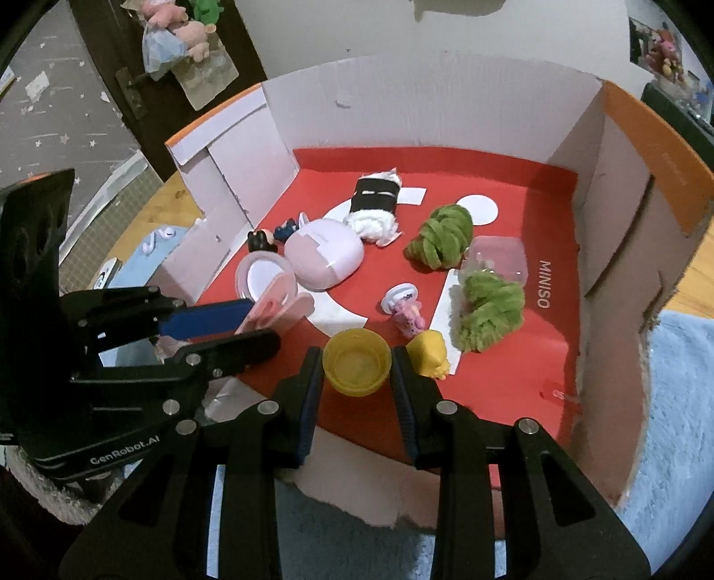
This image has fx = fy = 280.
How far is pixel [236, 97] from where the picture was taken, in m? 0.18 metres
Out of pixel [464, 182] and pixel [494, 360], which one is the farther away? pixel [464, 182]
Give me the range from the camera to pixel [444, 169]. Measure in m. 0.20 metres
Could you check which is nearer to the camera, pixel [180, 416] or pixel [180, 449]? pixel [180, 449]
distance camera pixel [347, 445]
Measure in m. 0.11 metres
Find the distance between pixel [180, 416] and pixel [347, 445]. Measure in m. 0.07 metres
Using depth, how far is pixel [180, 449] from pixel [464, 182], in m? 0.23 metres
